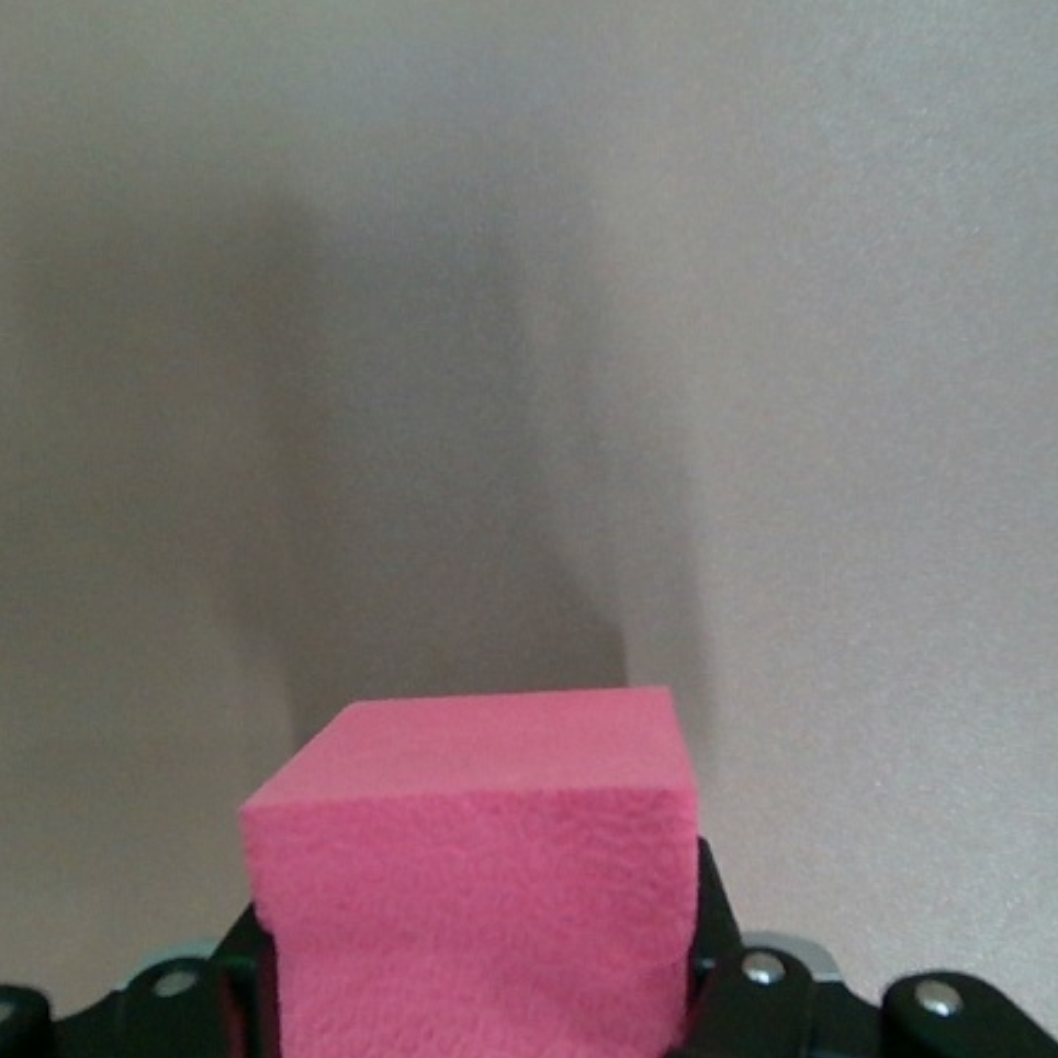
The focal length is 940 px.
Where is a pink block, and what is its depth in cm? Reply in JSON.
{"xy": [473, 867], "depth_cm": 12.0}
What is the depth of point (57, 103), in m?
0.228
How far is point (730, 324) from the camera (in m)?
0.206
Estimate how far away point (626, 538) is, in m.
0.208
